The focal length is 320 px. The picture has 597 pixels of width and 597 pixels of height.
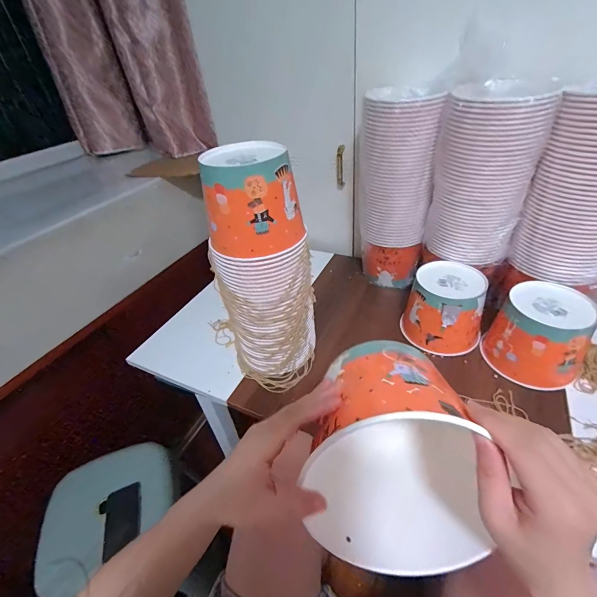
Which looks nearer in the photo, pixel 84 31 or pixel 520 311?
pixel 520 311

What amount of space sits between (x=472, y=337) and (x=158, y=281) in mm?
889

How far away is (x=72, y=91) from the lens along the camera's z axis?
1491 millimetres

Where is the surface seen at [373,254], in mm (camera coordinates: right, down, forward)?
(194, -114, 834)

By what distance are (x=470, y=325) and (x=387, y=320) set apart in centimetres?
19.1

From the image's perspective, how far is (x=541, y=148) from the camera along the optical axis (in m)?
0.55

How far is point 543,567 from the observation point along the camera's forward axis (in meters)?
0.20

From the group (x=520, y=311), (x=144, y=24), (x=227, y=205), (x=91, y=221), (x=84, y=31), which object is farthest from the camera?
(x=84, y=31)

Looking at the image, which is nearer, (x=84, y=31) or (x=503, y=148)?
(x=503, y=148)

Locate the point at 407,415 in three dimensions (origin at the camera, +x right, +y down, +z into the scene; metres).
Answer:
(0.074, 0.079, 0.217)

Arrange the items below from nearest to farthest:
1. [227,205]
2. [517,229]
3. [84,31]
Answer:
1. [227,205]
2. [517,229]
3. [84,31]

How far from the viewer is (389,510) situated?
0.985 feet

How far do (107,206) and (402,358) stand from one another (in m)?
0.96

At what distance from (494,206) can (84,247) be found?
1.03 meters

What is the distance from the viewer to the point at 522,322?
561 millimetres

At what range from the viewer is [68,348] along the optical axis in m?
0.85

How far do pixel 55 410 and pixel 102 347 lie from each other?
186 mm

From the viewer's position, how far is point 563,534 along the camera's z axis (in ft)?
0.61

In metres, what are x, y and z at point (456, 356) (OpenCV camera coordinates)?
(0.324, 0.118, 0.661)

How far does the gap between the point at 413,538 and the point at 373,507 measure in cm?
3.9

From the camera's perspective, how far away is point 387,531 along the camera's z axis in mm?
289

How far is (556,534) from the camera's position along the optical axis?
0.19 metres

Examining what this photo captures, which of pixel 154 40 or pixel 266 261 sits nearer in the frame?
pixel 266 261
